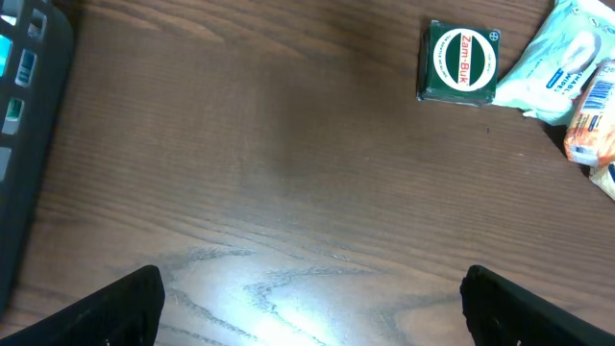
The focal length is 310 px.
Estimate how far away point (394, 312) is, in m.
0.277
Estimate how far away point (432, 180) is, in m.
0.285
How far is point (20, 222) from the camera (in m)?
0.256
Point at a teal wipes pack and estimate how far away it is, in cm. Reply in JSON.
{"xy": [571, 46], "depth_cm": 26.2}
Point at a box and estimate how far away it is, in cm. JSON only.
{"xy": [459, 48], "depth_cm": 26.2}
